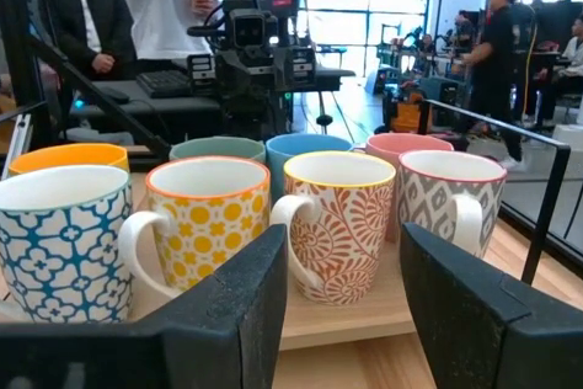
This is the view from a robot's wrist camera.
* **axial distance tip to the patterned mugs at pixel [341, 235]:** 0.162m
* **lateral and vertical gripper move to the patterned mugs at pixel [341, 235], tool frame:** right 0.011m, down 0.092m
